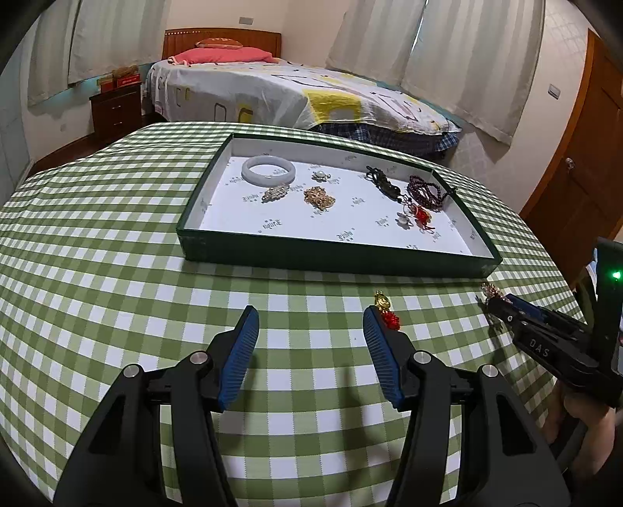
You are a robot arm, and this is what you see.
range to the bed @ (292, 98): 505 mm.
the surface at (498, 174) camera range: 1280 mm.
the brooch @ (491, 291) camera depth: 203 mm.
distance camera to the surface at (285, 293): 181 mm.
